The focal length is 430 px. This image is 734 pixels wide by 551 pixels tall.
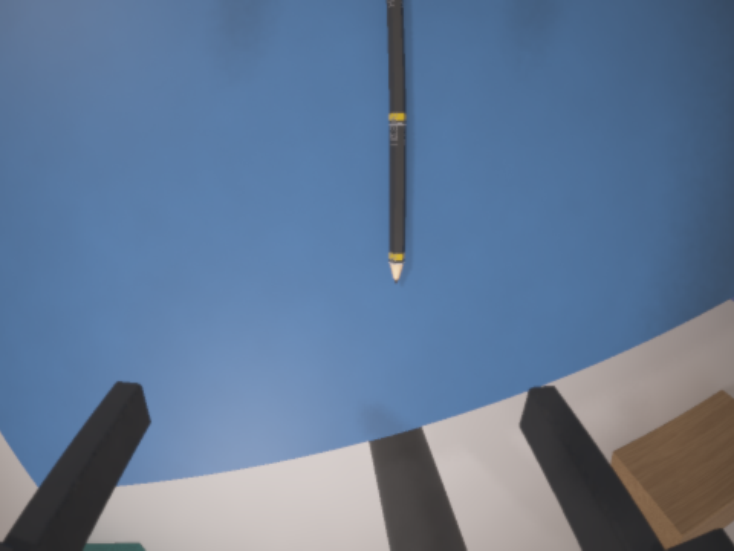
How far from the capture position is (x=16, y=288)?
6.63 inches

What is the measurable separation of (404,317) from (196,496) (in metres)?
1.49

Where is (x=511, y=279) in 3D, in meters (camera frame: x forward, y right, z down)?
(0.200, 0.070, 0.002)

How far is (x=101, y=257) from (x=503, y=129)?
0.628 feet

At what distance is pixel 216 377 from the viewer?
196mm

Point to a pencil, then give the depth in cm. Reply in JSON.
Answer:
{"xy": [396, 135], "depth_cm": 16.7}

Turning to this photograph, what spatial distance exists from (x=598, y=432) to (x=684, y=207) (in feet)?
5.24

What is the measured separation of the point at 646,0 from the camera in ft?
0.54

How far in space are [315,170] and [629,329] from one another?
0.20m

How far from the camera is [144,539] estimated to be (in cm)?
136.9

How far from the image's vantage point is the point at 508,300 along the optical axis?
8.01 inches

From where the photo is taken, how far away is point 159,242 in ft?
0.57

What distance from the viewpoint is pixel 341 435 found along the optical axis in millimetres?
215

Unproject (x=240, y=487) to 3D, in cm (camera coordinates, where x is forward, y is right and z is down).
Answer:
(131.9, -42.5, 73.4)

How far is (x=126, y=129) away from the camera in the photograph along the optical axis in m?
0.16
